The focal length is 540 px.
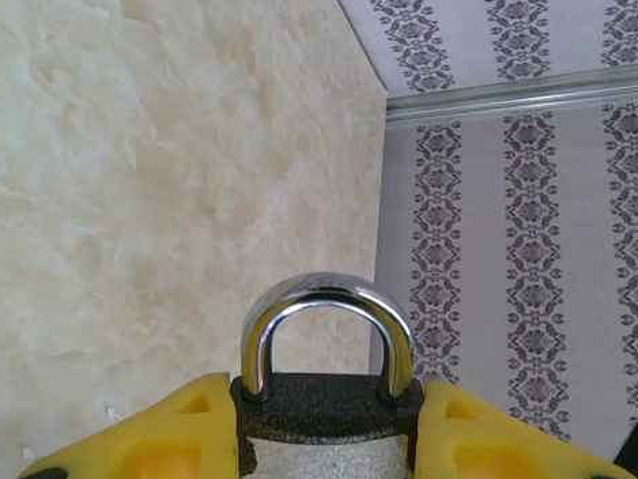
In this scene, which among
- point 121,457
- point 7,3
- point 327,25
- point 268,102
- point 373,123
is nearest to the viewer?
point 121,457

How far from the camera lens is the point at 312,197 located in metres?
0.558

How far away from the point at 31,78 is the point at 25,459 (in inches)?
7.13

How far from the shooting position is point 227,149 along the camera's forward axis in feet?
1.357

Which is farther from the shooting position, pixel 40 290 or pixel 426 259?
pixel 426 259

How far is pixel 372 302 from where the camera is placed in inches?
3.20

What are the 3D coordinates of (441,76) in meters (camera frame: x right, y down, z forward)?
(0.183, -0.242, 0.787)

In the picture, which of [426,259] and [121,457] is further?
[426,259]

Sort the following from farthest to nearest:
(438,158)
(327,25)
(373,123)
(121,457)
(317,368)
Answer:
(438,158)
(373,123)
(327,25)
(317,368)
(121,457)

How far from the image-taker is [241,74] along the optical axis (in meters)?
0.436

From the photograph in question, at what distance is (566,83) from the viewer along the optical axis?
75.1 cm

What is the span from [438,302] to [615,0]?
1.429 feet

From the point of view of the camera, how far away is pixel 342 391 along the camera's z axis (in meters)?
0.091

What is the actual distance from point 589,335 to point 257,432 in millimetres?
685

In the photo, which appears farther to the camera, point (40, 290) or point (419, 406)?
point (40, 290)

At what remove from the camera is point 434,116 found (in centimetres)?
83.5

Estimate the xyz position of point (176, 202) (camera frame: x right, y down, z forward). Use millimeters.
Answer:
(-95, -25, 356)

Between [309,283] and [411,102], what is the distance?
2.633 ft

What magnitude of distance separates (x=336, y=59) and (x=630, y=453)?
560 millimetres

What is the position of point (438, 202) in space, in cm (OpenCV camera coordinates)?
(18.0, -5.6, 80.0)

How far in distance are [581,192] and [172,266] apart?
0.592m

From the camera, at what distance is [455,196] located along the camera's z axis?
2.604ft

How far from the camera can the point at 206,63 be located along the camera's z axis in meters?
0.391
